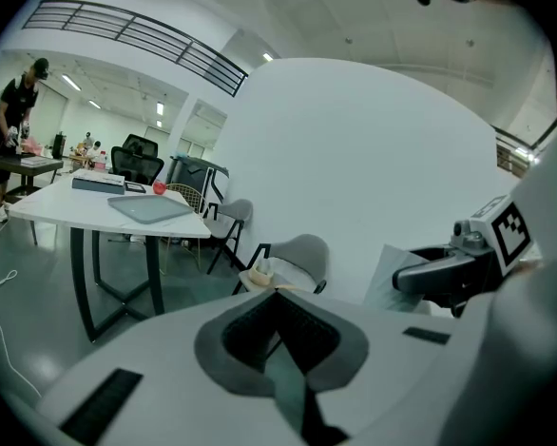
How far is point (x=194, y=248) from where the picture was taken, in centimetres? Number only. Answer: 161.5
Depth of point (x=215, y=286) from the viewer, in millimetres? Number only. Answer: 1192
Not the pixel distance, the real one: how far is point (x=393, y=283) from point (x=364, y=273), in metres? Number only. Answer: 0.872
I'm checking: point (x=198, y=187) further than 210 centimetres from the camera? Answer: Nope.
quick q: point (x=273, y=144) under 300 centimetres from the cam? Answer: Yep.
